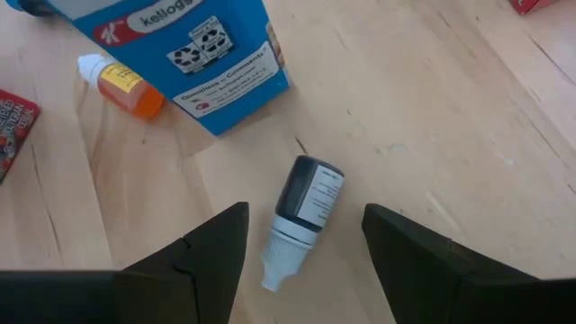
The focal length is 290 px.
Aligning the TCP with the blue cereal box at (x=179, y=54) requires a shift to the left.
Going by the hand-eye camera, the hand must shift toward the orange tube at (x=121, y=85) up.
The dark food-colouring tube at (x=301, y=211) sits 1.2 cm from the gripper's fingertips.
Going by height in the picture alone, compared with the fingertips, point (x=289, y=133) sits higher.
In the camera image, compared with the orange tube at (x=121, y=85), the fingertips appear lower.
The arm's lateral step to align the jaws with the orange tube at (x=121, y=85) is 8.0 cm to the left.
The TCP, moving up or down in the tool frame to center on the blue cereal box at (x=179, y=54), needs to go 5.6 cm up.
